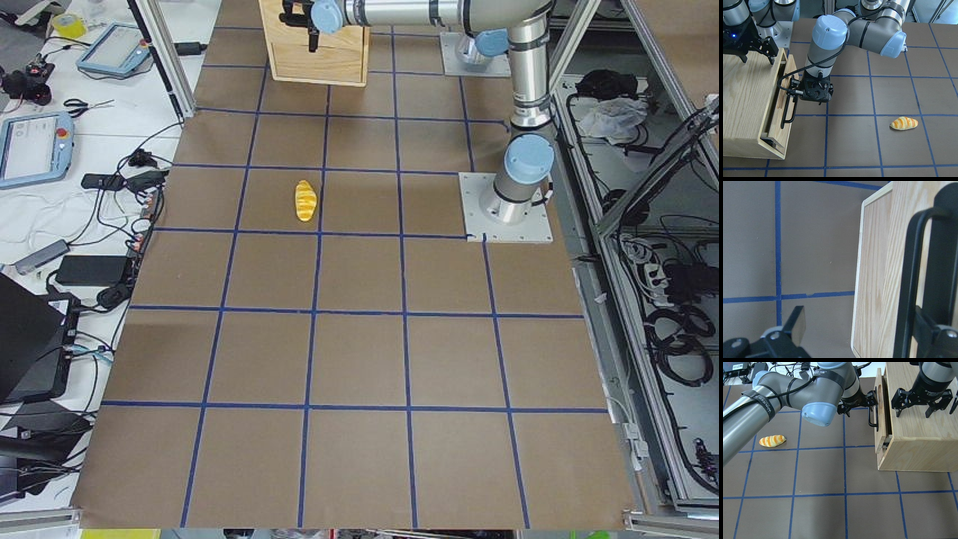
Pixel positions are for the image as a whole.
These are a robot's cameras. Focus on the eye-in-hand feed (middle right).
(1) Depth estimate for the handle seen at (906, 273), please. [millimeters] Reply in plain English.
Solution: From the lens, the handle seen at (906, 273) is about 133 millimeters away.
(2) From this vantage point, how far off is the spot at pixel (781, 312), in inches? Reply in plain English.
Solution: The range from the camera to the spot at pixel (781, 312) is 13.9 inches.
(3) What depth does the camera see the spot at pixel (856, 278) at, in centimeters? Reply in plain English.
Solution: The z-distance from the camera to the spot at pixel (856, 278) is 39.0 centimeters.
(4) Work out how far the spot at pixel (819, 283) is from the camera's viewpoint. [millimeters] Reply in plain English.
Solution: In camera coordinates, the spot at pixel (819, 283) has a depth of 368 millimeters.
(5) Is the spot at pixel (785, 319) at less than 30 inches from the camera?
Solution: yes
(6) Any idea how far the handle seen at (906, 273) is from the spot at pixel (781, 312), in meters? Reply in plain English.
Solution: Measured point to point, the handle seen at (906, 273) and the spot at pixel (781, 312) are 0.294 meters apart.
